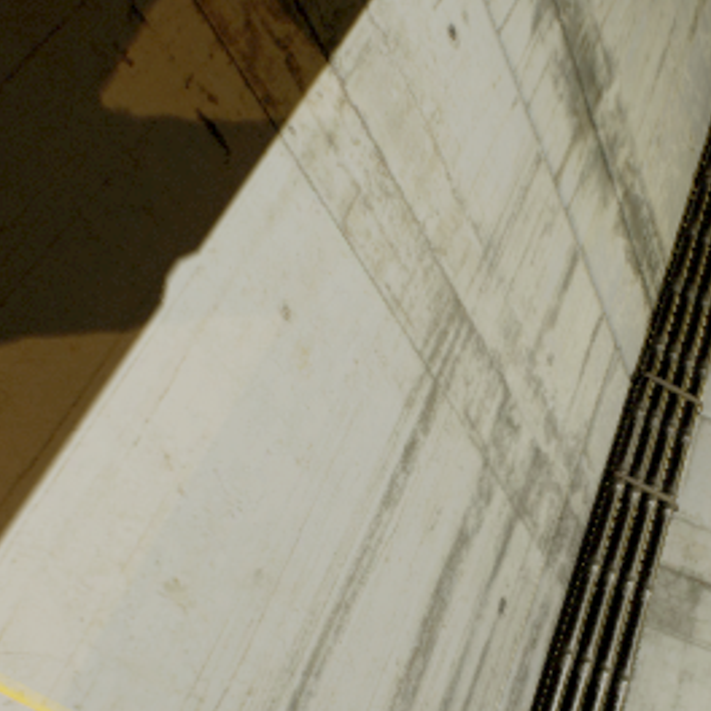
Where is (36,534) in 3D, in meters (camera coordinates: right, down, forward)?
(-0.53, 0.32, 1.55)

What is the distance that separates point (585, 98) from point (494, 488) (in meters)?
1.66

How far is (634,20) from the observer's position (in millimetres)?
3965

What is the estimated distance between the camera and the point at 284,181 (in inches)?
82.8

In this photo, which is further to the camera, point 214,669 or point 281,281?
point 281,281

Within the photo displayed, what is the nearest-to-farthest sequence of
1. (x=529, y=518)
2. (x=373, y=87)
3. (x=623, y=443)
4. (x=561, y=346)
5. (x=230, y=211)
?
(x=230, y=211), (x=373, y=87), (x=529, y=518), (x=561, y=346), (x=623, y=443)

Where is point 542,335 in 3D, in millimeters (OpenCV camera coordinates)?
(692, -62, 3138)

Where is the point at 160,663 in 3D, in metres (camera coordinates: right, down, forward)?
(-0.38, 0.62, 1.72)

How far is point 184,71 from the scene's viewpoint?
6.23 feet

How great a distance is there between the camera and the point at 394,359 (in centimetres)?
240

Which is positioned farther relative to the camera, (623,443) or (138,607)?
(623,443)

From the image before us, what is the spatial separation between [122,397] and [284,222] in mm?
603

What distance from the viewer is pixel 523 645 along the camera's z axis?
2.94 meters

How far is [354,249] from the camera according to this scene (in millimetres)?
2290

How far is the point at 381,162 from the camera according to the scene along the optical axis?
2.40 metres

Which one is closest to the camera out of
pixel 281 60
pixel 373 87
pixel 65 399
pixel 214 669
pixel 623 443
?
pixel 65 399

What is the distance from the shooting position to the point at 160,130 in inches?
72.4

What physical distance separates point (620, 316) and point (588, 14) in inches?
46.6

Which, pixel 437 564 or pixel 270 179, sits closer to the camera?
pixel 270 179

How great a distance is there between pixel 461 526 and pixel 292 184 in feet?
3.75

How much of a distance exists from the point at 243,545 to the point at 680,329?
279 cm

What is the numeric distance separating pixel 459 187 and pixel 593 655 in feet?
5.76

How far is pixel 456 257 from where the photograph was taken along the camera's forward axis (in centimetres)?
268
